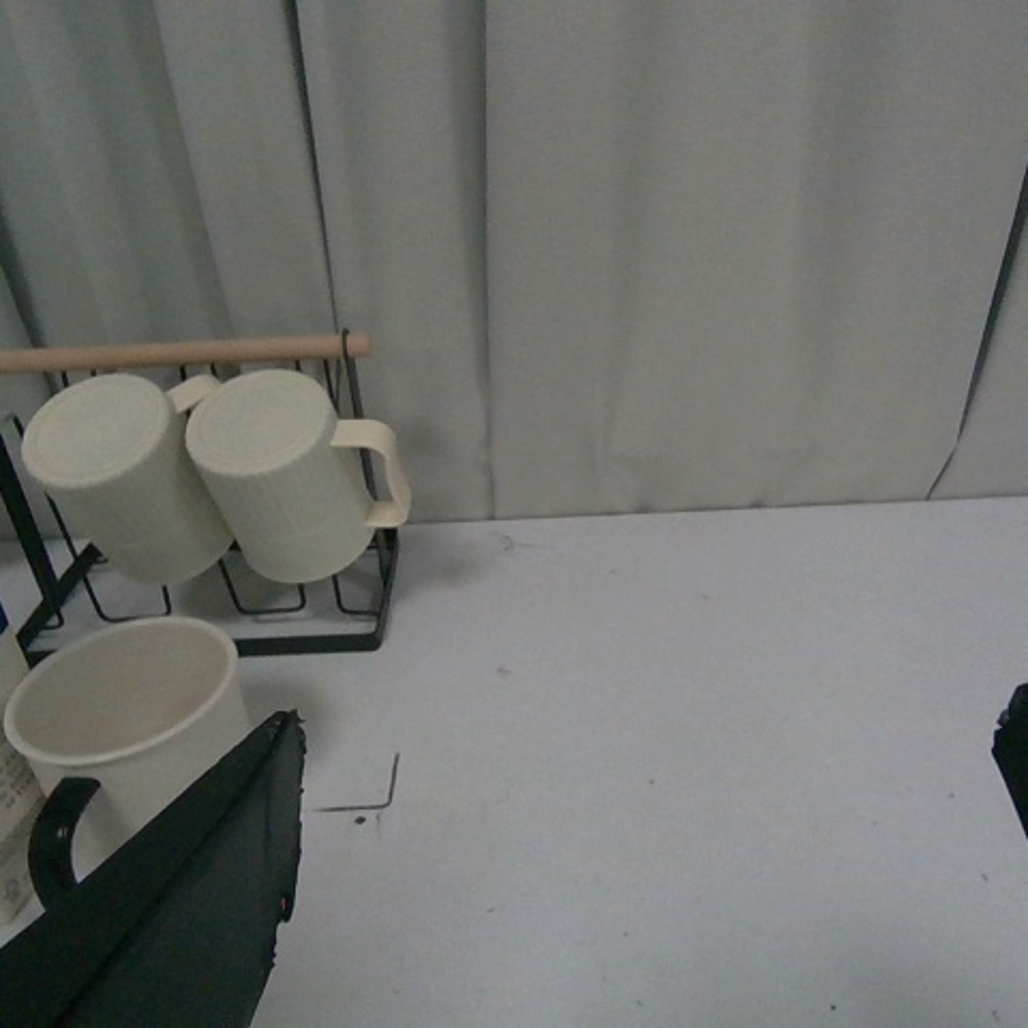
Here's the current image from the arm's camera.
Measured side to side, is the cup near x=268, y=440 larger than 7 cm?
Yes
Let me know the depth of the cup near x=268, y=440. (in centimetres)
Around 43.0 cm
